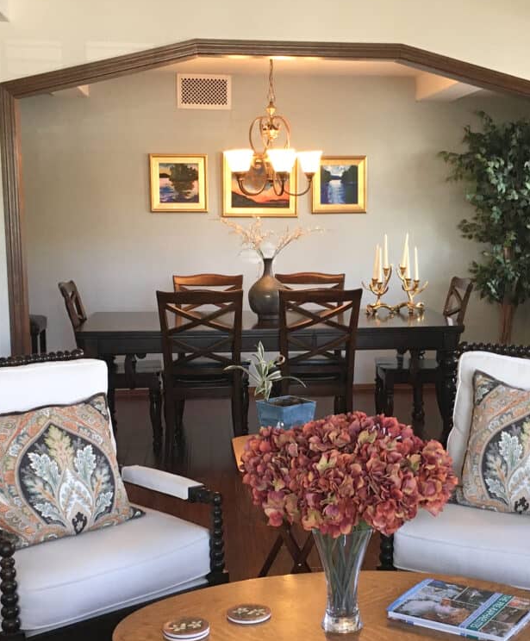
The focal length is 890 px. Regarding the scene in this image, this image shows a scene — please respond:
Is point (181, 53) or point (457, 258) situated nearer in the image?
point (181, 53)

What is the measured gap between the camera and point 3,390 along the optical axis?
2917mm

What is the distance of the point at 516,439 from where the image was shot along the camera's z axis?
291 centimetres

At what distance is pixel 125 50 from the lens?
179 inches

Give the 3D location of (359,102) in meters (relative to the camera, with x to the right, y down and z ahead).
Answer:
(0.78, -1.78, 7.37)

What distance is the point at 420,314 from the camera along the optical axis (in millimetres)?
5739

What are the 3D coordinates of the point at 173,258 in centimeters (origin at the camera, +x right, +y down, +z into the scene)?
(-75, -51, 743)

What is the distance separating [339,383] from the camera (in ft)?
17.1

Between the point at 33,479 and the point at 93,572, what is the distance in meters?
0.38

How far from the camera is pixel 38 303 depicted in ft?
24.2

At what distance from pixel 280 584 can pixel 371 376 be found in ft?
17.6

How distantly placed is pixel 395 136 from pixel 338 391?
9.75 feet

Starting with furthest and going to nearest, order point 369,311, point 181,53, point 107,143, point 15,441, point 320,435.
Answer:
1. point 107,143
2. point 369,311
3. point 181,53
4. point 15,441
5. point 320,435

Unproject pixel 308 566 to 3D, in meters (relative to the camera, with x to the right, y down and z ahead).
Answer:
(0.17, 0.95, 3.42)

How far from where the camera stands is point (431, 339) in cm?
524

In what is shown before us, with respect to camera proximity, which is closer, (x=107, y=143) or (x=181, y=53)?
(x=181, y=53)

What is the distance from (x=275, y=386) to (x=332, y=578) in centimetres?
342

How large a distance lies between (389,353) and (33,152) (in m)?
3.37

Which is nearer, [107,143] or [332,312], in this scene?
[332,312]

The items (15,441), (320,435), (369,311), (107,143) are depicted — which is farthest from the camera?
(107,143)

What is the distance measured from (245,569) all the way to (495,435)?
1285 mm

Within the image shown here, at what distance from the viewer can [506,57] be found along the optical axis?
4.70 meters

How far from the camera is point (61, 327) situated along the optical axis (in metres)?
7.40
